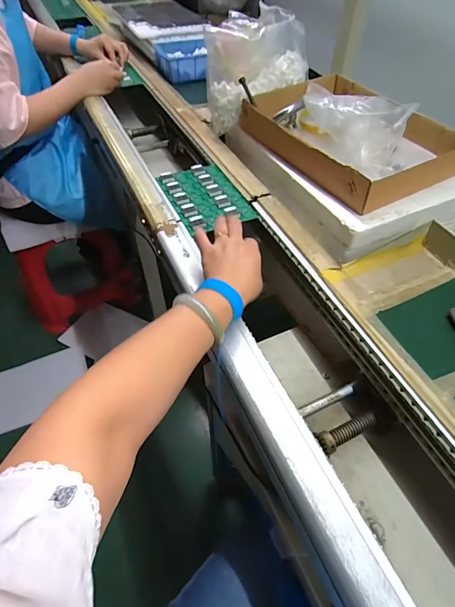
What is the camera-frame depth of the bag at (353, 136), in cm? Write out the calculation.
Edges: (303, 96), (407, 121)
Physical size parallel to the image plane ≈ 18.5 cm
Apparent size = √((407 - 303)² + (121 - 96)²) = 107 px
Focal length ≈ 360 px
Depth = focal length · physical size / apparent size = 360 · 18.5 / 107 = 62.2 cm
